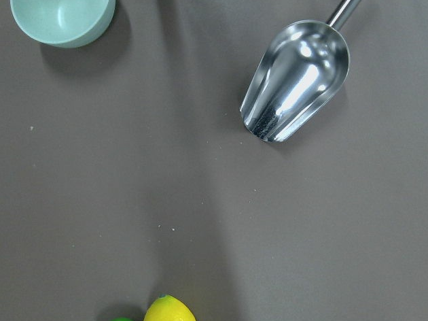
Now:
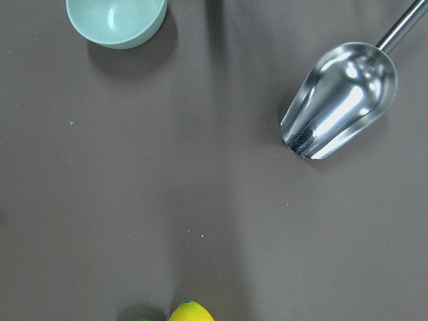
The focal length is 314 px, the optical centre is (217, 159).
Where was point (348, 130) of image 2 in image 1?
[307, 109]
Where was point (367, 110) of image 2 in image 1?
[324, 87]
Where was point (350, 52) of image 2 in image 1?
[302, 31]
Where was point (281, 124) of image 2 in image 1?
[241, 109]
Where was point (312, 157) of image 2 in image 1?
[274, 140]
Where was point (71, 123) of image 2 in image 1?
[31, 128]
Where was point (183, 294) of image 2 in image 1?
[159, 289]
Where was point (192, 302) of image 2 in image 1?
[167, 296]
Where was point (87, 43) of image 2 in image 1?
[39, 45]
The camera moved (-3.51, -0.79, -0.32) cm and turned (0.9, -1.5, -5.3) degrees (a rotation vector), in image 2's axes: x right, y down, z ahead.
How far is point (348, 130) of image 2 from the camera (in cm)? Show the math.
Same point in image 1: (307, 109)
Lens distortion: small
Without the rotation = (307, 109) rotated by (-0.9, 1.5, 5.3) degrees = (320, 123)
Disparity in x = 320 - 348 = -28 px
Pixels from centre = 320 - 217 = 103 px
Depth = (focal length * move right - pixels from centre * move ahead) / disparity = (314 * (-3.51) - 103 * (-0.32)) / (-28) = (-1102.14 - (-32.96)) / (-28) = -1069.18 / (-28) = 38.2 cm
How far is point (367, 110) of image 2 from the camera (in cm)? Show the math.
Same point in image 1: (324, 87)
Lens distortion: small
Without the rotation = (324, 87) rotated by (-0.9, 1.5, 5.3) degrees = (339, 102)
Disparity in x = 339 - 367 = -28 px
Pixels from centre = 339 - 217 = 122 px
Depth = (focal length * move right - pixels from centre * move ahead) / disparity = (314 * (-3.51) - 122 * (-0.32)) / (-28) = (-1102.14 - (-39.04)) / (-28) = -1063.1 / (-28) = 38.0 cm
